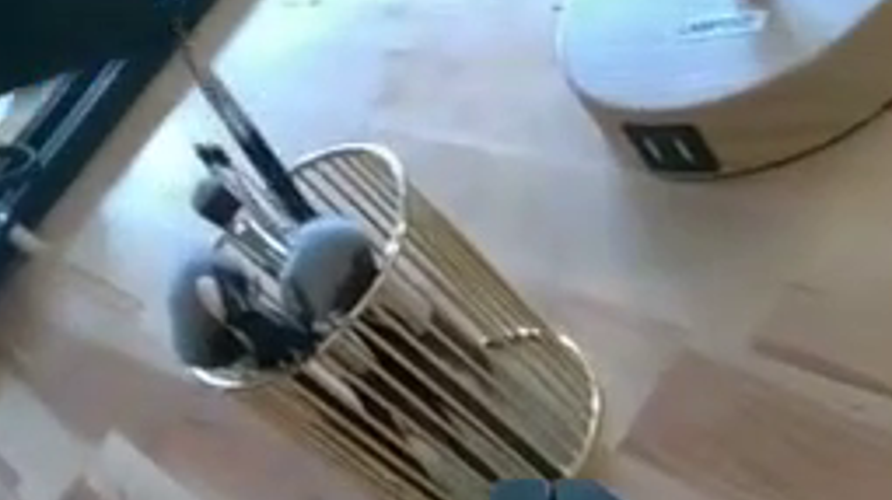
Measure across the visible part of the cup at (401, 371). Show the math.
True size ≈ 7.0 cm
Edge pixels: (335, 465), (481, 259)
Size in the image = √((481 - 335)² + (465 - 259)²) = 252 px
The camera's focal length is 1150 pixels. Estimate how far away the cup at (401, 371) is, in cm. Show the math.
Depth = focal length × true size / size in the image = 1150 × 7.0 / 252 = 31.9 cm
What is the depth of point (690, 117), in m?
0.357
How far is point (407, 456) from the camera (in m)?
0.319
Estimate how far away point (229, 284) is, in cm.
27.2
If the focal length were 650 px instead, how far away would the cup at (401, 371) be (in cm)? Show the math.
Depth = focal length × true size / size in the image = 650 × 7.0 / 252 = 18.1 cm
